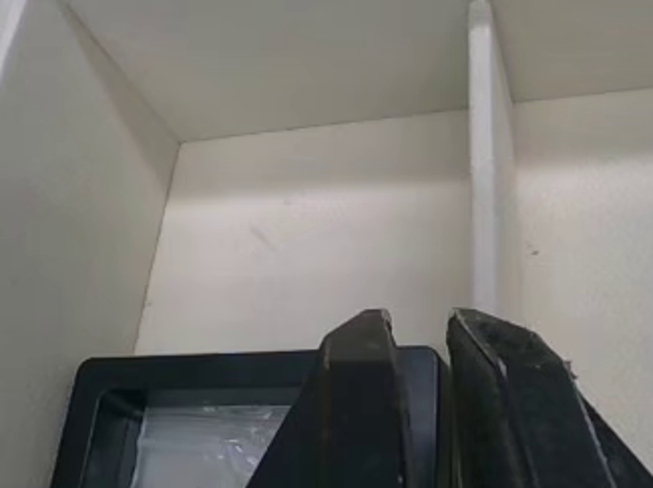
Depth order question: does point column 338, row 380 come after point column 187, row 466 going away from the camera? no
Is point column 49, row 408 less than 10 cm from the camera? no
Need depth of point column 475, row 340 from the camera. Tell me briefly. The camera depth at point column 475, row 340 is 8.2 cm.
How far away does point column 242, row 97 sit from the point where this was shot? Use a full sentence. Along the camera's viewing axis, point column 242, row 97 is 17.5 cm out.
